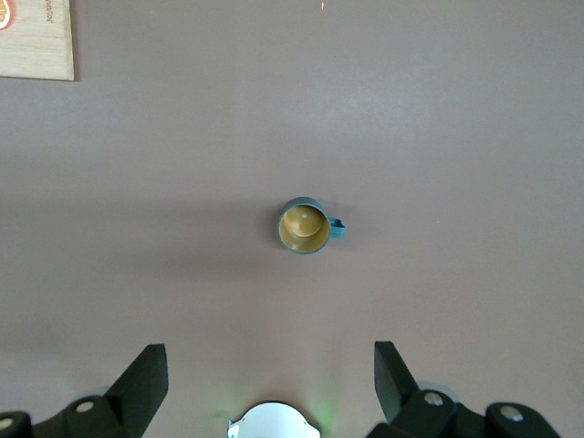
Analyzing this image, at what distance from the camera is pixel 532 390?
0.690 m

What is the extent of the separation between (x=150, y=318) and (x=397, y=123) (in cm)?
58.8

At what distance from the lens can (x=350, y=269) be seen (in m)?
0.655

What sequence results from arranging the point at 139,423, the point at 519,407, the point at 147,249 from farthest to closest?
the point at 147,249, the point at 139,423, the point at 519,407

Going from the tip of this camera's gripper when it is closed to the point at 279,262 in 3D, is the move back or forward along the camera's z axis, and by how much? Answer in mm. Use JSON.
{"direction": "forward", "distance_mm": 493}

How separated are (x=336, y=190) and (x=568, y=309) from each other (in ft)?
1.618

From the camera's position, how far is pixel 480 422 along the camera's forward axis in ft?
0.326

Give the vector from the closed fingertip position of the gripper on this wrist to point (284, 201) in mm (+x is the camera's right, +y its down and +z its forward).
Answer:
(-7, -94, 470)

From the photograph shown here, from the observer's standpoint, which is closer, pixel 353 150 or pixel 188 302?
pixel 353 150

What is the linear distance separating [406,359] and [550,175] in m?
0.425

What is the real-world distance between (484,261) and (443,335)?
0.161m

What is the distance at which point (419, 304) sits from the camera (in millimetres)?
663

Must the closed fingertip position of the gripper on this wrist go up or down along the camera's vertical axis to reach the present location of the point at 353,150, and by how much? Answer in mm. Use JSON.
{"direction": "up", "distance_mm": 182}

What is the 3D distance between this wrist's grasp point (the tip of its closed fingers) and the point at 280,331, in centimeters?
54.4

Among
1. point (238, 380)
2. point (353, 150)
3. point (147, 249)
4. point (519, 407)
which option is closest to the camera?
point (519, 407)

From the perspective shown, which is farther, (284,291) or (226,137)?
(284,291)

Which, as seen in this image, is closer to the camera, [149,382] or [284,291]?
[149,382]

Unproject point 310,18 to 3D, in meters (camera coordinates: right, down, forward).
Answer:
(0.027, -0.330, 0.573)

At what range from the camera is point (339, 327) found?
26.69 inches

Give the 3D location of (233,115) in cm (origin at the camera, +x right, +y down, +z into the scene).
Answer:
(-10.5, -18.1, 60.7)

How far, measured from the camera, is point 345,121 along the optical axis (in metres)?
0.603

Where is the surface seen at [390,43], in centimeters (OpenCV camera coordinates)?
(15.7, -29.1, 57.6)

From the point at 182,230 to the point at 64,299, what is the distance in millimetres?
282

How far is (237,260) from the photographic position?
0.659 m

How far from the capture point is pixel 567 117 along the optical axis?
1.930 feet

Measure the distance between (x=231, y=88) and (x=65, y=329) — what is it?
0.575 metres

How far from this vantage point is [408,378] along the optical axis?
118mm
